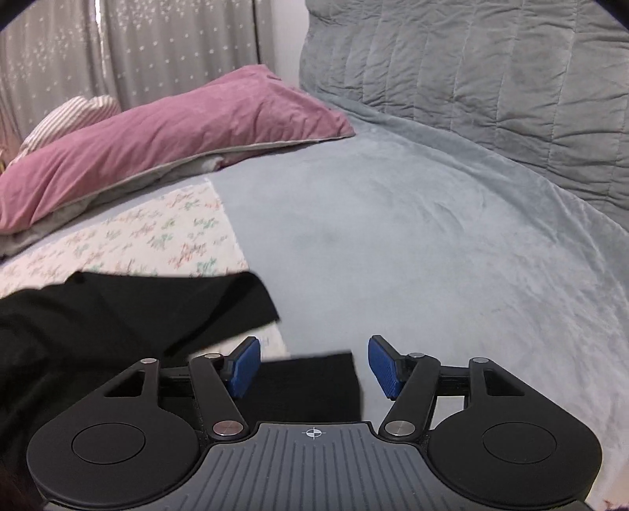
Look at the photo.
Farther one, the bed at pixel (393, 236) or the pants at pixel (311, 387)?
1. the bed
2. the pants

1

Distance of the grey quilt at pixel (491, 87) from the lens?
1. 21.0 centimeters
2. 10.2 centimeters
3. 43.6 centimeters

3

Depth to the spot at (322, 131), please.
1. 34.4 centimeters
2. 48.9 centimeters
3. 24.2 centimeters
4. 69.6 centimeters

4

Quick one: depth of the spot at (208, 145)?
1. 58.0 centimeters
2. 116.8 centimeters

1

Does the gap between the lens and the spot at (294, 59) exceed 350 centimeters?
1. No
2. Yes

1

